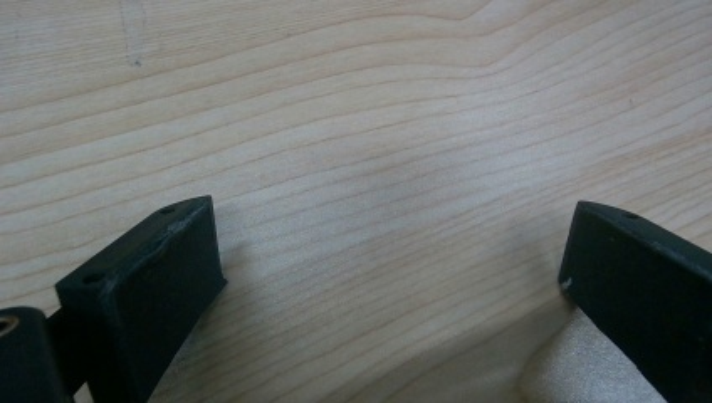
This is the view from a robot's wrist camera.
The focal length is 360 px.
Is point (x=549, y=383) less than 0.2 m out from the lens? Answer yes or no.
yes

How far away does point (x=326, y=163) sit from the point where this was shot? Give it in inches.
4.3 in

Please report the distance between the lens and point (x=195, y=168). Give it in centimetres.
10.8 cm

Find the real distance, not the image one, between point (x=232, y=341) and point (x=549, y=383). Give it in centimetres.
7.6 cm

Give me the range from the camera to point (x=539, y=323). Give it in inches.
3.6 in

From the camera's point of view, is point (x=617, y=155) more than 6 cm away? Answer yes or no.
yes

